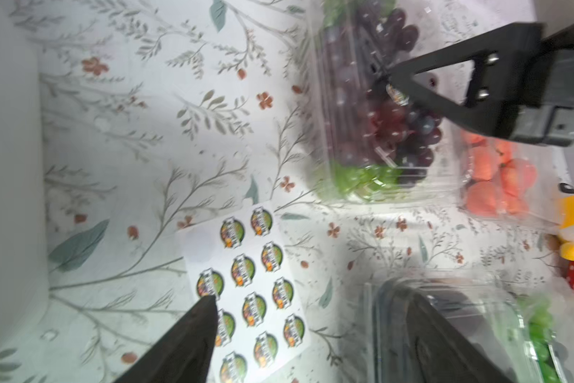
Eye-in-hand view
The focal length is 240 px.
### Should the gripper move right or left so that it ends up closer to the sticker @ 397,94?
right

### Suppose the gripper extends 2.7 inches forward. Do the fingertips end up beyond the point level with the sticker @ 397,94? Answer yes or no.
no

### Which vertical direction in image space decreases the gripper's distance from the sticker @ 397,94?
up

